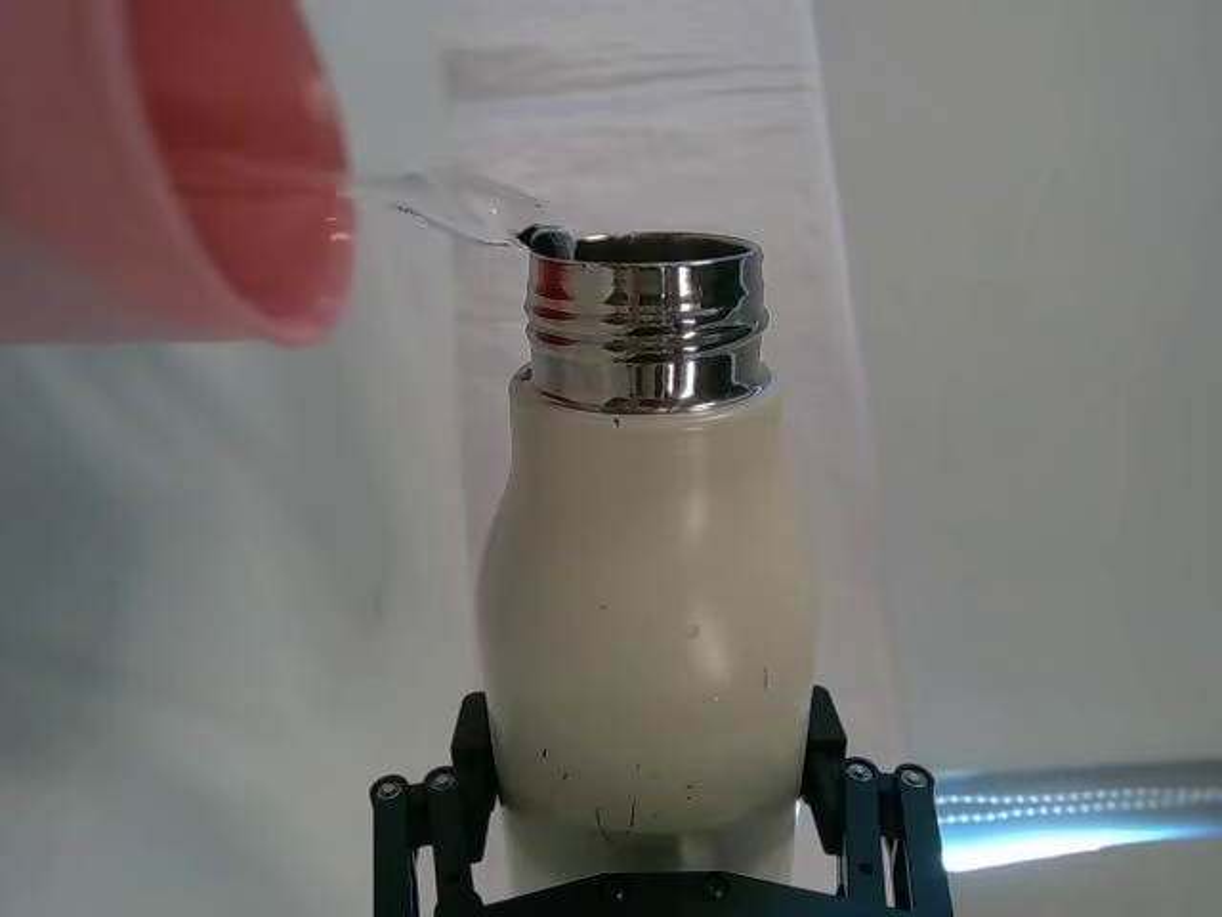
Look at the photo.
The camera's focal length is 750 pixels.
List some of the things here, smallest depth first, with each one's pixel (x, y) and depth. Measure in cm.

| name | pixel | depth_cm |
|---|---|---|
| pink plastic cup | [170, 169] | 14.2 |
| white cloth | [235, 589] | 24.1 |

